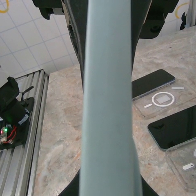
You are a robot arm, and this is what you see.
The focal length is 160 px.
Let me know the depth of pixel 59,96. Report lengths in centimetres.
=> ~53.9 centimetres
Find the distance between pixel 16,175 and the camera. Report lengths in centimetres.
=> ~35.0 centimetres
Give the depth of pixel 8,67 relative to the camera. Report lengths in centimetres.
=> ~71.0 centimetres
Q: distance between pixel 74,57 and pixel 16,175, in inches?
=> ~20.8 inches
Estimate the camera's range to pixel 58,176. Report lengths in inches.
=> ~12.6 inches
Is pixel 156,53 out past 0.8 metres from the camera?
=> No
